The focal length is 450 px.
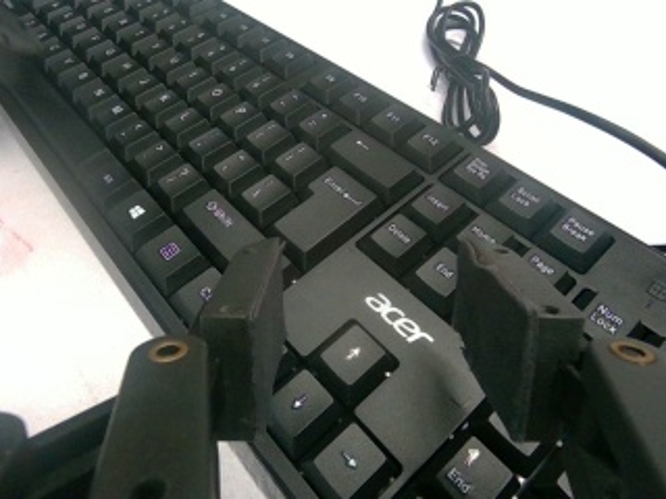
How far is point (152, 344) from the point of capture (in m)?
0.070

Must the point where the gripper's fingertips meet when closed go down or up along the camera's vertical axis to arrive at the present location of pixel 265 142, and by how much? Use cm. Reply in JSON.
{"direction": "up", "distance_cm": 4.8}

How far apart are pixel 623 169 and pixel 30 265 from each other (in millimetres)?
241

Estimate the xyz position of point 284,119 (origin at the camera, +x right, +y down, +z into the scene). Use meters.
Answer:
(-0.020, -0.053, 0.184)

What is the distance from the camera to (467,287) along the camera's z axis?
0.305 ft

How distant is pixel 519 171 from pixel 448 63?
0.090m

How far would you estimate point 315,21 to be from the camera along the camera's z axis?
0.274 metres

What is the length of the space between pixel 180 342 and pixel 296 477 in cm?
5.9

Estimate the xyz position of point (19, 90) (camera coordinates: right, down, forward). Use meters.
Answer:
(-0.150, -0.077, 0.214)

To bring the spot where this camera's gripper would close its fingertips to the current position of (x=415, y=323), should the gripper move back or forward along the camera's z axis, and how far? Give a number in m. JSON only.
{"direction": "forward", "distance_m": 0.019}

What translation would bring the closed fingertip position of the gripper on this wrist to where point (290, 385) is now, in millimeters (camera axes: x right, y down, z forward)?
(-19, 30, 8)

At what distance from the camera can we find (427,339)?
12.9 centimetres

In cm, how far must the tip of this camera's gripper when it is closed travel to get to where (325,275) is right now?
3.2

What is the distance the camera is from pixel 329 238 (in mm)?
148

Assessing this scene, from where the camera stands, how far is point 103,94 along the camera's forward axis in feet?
0.671

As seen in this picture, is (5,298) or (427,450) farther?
(5,298)

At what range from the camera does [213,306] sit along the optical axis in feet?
0.246

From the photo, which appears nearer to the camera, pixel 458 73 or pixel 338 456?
pixel 338 456

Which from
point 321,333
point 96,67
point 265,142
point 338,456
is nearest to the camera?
point 338,456

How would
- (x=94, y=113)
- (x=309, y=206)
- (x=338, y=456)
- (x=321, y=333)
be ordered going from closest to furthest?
1. (x=338, y=456)
2. (x=321, y=333)
3. (x=309, y=206)
4. (x=94, y=113)

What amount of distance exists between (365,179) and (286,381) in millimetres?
77

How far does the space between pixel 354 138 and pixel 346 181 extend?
0.074 feet

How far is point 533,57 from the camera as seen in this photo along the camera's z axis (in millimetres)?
241

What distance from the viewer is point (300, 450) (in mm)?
114

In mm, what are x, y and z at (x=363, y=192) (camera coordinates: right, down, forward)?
(10, -20, 157)

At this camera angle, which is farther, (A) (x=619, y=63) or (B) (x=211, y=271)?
(A) (x=619, y=63)

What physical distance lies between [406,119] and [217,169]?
0.248 feet
